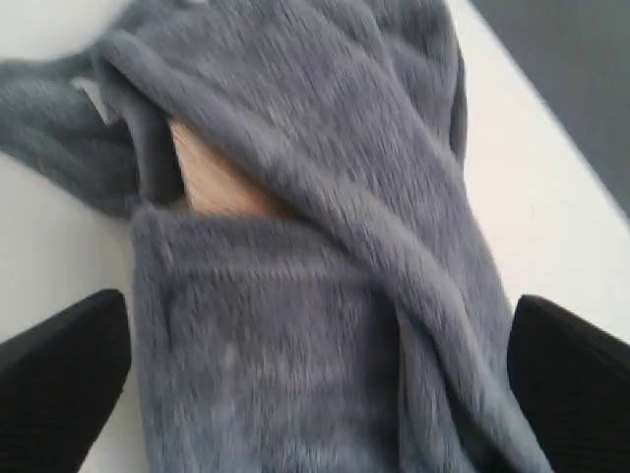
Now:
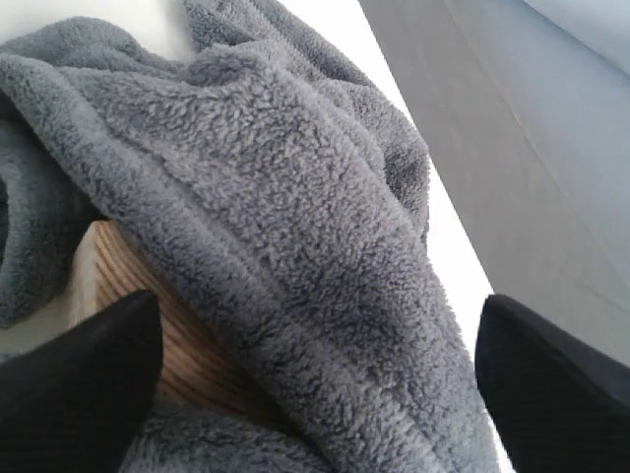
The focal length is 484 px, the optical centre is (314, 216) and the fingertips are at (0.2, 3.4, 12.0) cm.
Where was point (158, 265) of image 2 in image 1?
[210, 138]
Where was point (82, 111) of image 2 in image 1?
[149, 56]
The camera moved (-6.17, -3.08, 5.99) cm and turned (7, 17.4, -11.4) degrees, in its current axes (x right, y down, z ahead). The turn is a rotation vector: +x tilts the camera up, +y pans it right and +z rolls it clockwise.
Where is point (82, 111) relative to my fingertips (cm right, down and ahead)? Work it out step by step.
In image 1: (149, 56)
Lens distortion: small
Corrected for the turn = (149, 56) rotated by (-7, -17.4, 11.4) degrees = (8, 52)
Shift in x = 8 − 82 = -74 px
Pixels from centre = 8 − 314 = -306 px
Depth = (focal length × move right − pixels from centre × move ahead) ÷ shift = (484 × (-6.17) − (-306) × 5.99) ÷ (-74) = (-2986.28 − (-1832.94)) ÷ (-74) = -1153.34 ÷ (-74) = 15.6 cm
Right of the camera = (x − centre x) × depth ÷ focal length = (82 − 314) × 15.6 ÷ 484 = -7.5 cm
Down from the camera = (y − centre y) × depth ÷ focal length = (111 − 216) × 15.6 ÷ 484 = -3.4 cm
From the fingertips = (right, down, depth) − fingertips = (-7.5, -3.4, 15.6) − (0.2, 3.4, 12.0) = (-7.7, -6.8, 3.6) cm
Would the fingertips close on that exact spot? no
